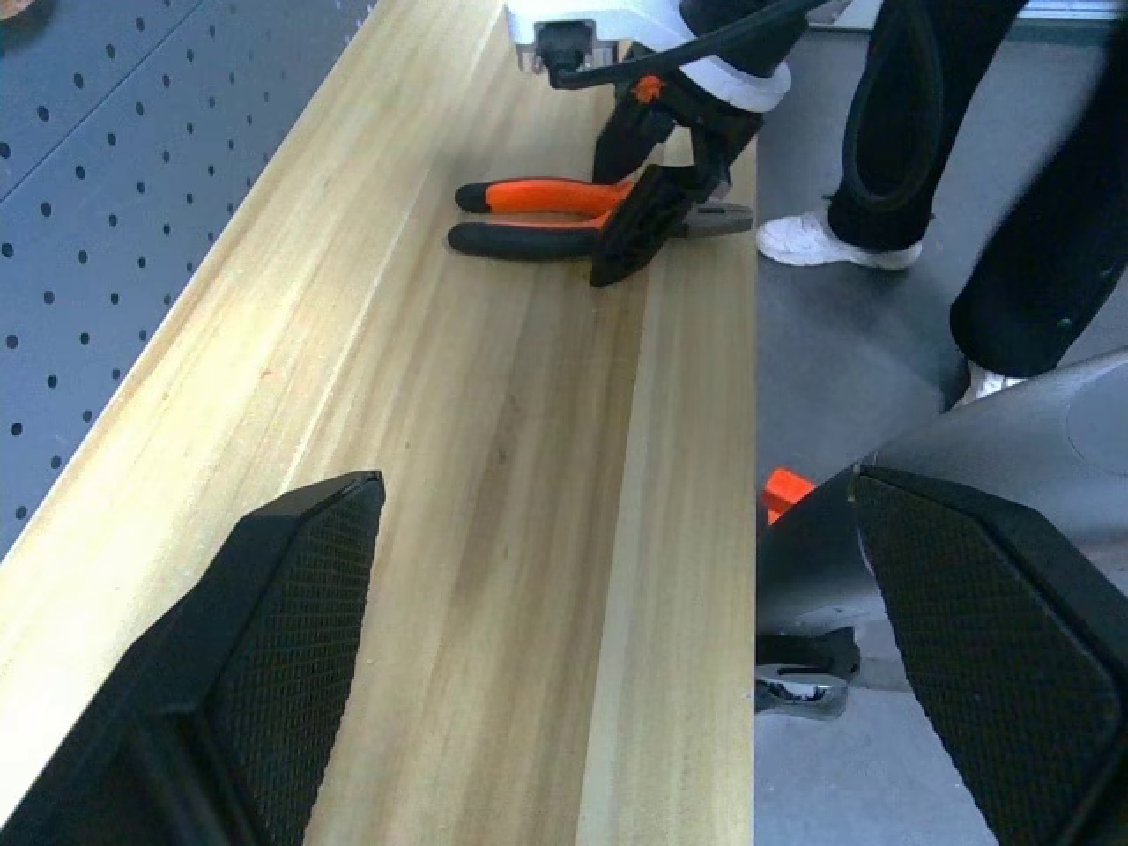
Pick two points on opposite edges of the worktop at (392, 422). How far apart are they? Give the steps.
Real size ≈ 30.5 cm
Opposite edges: (98, 421), (752, 425)
Size in pixels = √((752 - 98)² + (425 - 421)²) = 654 px
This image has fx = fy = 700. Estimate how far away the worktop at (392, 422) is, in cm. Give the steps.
Depth = focal length · real size / size in pixels = 700 · 30.5 / 654 = 32.6 cm
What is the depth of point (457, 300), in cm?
37.2
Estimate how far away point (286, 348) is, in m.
0.350
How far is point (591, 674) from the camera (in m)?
0.265
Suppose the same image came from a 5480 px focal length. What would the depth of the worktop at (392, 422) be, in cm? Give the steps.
Depth = focal length · real size / size in pixels = 5480 · 30.5 / 654 = 255.6 cm
